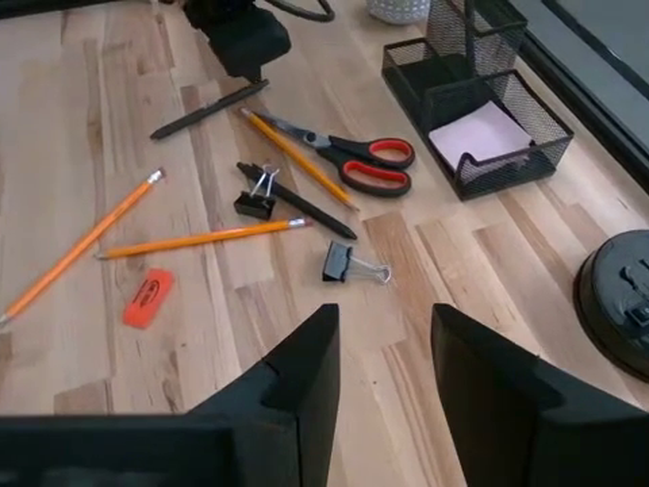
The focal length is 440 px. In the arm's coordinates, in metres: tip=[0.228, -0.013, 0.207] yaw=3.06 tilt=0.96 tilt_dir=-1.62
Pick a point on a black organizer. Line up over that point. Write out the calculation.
Black organizer: pixel (477, 100)
Spot straight below the gripper: (378, 459)
Gap right in the image ≈ 0.111 m
Gap up in the image ≈ 0.328 m
Image right, in the arm's axes = (cos(yaw), sin(yaw)) = (cos(3.06), sin(3.06)) = (-0.997, 0.082)
Image up, in the arm's axes = (-sin(yaw), cos(yaw)) = (-0.082, -0.997)
Move = gap right × image right + gap up × image up = 0.111 × (-0.997, 0.082) + 0.328 × (-0.082, -0.997) = (-0.138, -0.318) m
New position = tip + move = (0.228, -0.013) + (-0.138, -0.318) = (0.090, -0.331) m
Length of the move = √((-0.138)² + (-0.318)²) = 0.347 m
Lined up before the move (within 0.02 m)? 0.347 ≥ 0.02, so no
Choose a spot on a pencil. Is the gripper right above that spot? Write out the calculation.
Pencil: pixel (291, 152)
Spot straight below the gripper: (378, 459)
Gap right in the image ≈ -0.079 m
Gap up in the image ≈ 0.275 m
Image right, in the arm's axes = (cos(yaw), sin(yaw)) = (cos(3.06), sin(3.06)) = (-0.997, 0.082)
Image up, in the arm's axes = (-sin(yaw), cos(yaw)) = (-0.082, -0.997)
Move = gap right × image right + gap up × image up = -0.079 × (-0.997, 0.082) + 0.275 × (-0.082, -0.997) = (0.056, -0.281) m
New position = tip + move = (0.228, -0.013) + (0.056, -0.281) = (0.284, -0.294) m
Length of the move = √(0.056² + (-0.281)²) = 0.287 m
Lined up (within 0.02 m)? 0.287 ≥ 0.02, so no
